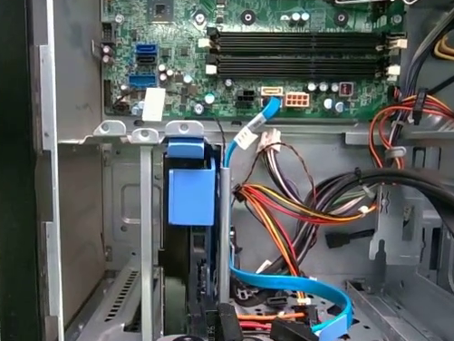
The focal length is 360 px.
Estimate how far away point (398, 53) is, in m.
0.281
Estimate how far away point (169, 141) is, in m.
0.167
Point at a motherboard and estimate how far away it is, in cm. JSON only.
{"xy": [228, 34], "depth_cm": 29.0}
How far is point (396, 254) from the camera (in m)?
0.267
